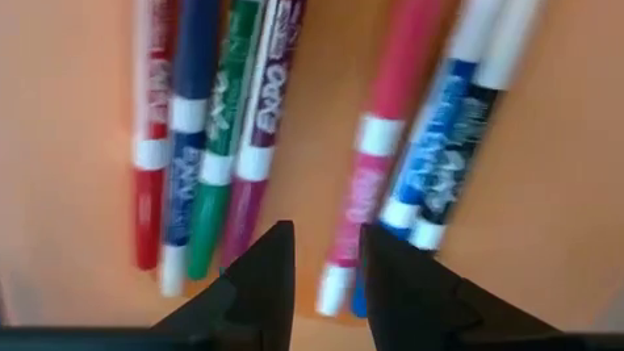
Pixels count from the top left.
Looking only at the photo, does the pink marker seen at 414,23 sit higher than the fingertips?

Yes.

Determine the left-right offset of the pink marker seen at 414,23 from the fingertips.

Should be 2.3 cm to the right.

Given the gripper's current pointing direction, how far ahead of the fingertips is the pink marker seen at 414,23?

2.8 cm along the approach axis.

